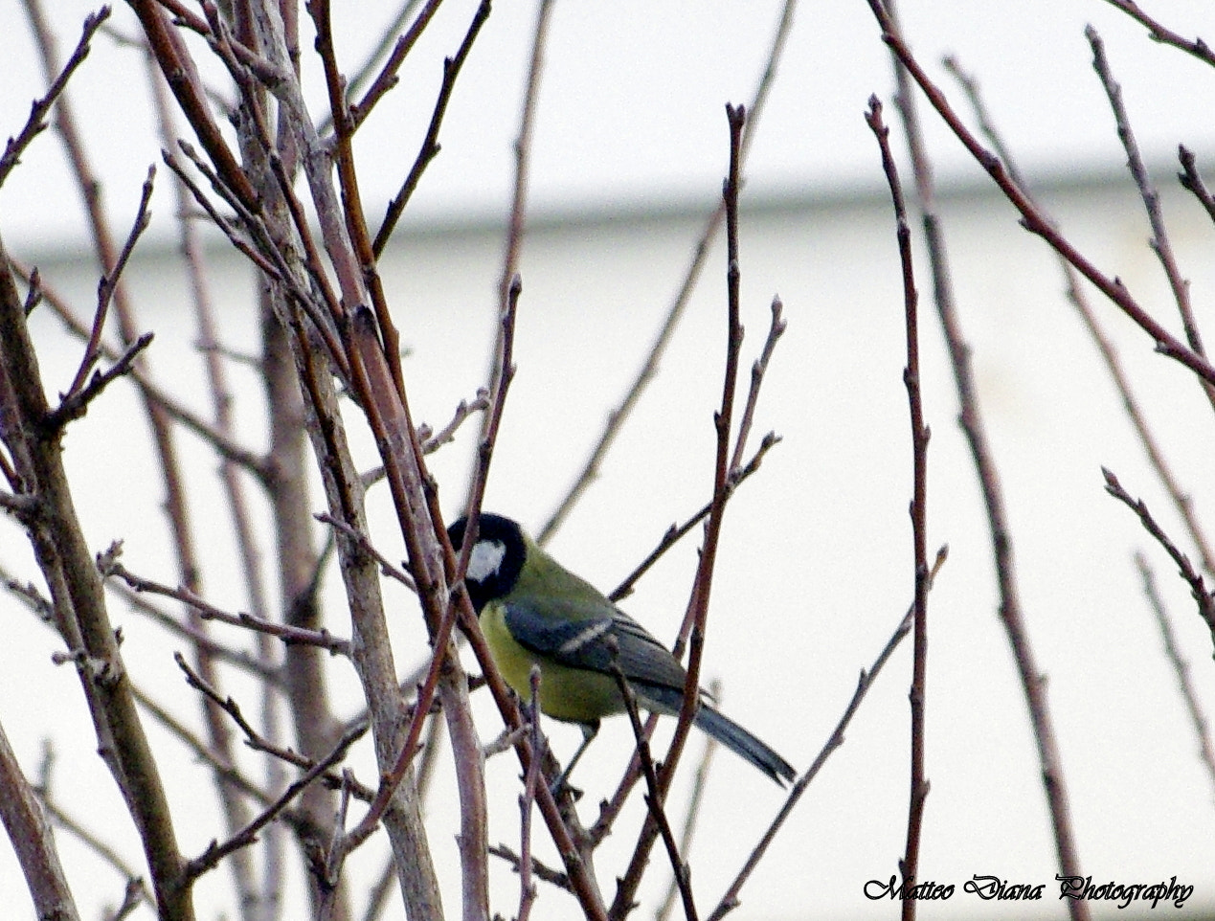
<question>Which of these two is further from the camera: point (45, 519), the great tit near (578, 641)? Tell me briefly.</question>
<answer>That's the great tit near (578, 641).</answer>
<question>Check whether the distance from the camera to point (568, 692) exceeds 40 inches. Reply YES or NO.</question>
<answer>NO</answer>
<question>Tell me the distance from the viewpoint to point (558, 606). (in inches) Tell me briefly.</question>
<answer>About 28.2 inches.</answer>
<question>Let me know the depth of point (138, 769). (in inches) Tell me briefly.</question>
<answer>16.1 inches or so.</answer>
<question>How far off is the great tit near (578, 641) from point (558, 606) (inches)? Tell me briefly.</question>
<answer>0.9 inches or so.</answer>
